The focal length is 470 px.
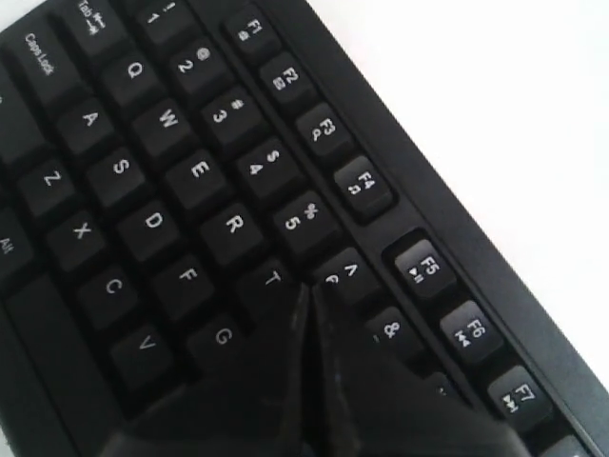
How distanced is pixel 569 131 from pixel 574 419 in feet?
0.28

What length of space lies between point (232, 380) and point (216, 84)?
94 millimetres

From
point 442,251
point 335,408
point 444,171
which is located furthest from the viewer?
point 444,171

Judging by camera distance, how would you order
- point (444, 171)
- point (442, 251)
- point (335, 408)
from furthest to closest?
point (444, 171), point (442, 251), point (335, 408)

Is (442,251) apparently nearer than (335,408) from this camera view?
No

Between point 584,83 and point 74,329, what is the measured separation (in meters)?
0.17

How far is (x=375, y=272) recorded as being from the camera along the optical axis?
12.8cm

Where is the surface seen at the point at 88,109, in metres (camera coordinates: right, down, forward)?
(-0.065, -0.030, 0.142)

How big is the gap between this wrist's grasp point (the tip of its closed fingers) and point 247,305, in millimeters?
20

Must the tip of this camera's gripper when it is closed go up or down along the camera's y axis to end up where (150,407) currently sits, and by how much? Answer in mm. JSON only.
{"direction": "down", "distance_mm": 19}

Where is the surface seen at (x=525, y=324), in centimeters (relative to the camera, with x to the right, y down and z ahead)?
(5.7, 3.0, 12.2)

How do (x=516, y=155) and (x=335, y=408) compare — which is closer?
(x=335, y=408)

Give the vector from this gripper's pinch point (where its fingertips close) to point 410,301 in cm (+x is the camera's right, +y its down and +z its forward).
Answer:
(2.7, -0.9, 0.5)

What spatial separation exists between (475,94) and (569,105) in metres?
0.03

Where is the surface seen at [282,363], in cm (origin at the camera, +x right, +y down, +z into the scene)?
(-0.4, 2.5, 7.6)

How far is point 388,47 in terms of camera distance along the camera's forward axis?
0.16 metres

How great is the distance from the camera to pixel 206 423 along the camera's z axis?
0.183ft

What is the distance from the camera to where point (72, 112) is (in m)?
0.14

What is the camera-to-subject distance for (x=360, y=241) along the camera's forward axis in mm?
130

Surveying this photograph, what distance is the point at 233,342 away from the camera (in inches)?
4.97

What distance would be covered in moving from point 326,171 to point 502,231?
5.9cm

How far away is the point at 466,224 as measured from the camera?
12.8cm

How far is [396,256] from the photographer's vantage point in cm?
12.6

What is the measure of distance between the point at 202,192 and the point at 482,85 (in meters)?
0.10

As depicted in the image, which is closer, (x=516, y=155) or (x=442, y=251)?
(x=442, y=251)

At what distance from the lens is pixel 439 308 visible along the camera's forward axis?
123mm

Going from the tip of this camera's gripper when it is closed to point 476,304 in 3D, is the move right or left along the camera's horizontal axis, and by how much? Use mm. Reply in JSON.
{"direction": "right", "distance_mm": 43}
